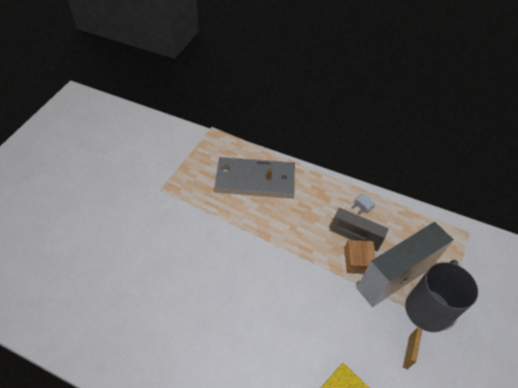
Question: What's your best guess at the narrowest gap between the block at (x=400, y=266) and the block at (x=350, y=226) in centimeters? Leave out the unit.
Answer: 3.9

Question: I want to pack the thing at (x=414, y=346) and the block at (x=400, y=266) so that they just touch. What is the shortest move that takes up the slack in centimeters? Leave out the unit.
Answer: 7.7

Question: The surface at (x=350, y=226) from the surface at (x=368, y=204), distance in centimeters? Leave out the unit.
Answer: 9.3

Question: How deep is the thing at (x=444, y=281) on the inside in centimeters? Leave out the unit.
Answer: 11.2

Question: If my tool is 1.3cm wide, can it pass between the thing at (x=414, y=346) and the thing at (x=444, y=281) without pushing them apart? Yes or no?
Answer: yes

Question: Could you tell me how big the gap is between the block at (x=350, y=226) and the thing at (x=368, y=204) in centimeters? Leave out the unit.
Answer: 4.2

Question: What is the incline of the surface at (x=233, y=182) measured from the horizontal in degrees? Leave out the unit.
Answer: 0

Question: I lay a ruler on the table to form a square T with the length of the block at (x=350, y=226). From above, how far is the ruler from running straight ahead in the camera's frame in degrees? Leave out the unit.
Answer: 27

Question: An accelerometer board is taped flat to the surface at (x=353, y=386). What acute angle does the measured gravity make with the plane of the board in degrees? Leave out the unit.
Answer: 90

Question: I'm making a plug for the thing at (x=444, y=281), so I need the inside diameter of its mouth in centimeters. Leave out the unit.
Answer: 8.5

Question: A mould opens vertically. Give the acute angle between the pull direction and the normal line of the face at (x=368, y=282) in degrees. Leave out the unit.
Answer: 90

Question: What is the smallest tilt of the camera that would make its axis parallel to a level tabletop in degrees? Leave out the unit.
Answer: 54

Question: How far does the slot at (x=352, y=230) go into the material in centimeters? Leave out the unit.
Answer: 0.5

